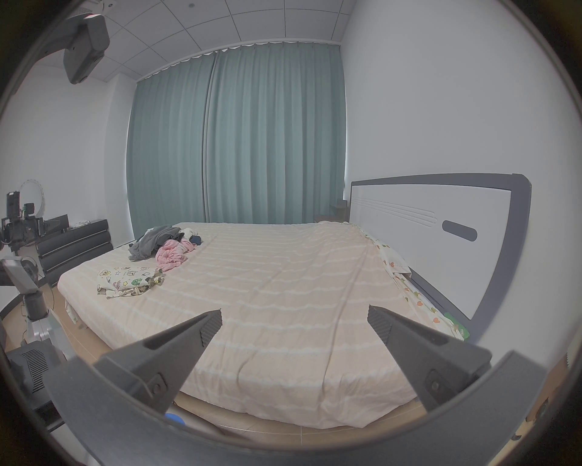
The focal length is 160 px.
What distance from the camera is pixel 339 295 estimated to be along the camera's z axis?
48.6 centimetres

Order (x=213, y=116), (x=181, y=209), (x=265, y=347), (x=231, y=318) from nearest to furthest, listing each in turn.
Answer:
(x=265, y=347) < (x=231, y=318) < (x=213, y=116) < (x=181, y=209)

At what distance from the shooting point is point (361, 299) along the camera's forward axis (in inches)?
17.91

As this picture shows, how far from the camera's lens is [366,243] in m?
0.727

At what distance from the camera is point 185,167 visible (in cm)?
173.2

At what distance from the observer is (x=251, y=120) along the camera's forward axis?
1599mm

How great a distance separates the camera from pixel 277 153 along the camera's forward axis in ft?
5.585

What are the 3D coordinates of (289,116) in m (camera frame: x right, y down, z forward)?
(-0.021, -1.373, 1.591)

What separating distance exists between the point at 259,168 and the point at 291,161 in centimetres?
37.8

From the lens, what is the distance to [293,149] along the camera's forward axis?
169.4 cm

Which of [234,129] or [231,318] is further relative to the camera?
[234,129]

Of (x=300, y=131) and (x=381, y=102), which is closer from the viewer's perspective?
(x=381, y=102)

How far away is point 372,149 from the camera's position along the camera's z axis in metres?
1.039

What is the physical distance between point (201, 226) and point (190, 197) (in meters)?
0.668

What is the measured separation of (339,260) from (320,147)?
1.558 meters

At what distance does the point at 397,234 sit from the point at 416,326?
0.863 meters

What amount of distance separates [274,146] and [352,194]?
3.404 ft

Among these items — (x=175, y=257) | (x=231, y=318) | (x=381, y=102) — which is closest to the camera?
(x=231, y=318)

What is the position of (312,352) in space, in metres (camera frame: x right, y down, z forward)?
(0.051, 0.275, 0.308)

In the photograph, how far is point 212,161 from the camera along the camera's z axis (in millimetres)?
1727

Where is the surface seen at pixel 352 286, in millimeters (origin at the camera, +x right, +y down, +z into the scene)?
(216, 185, 513)

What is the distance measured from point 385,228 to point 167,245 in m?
1.285
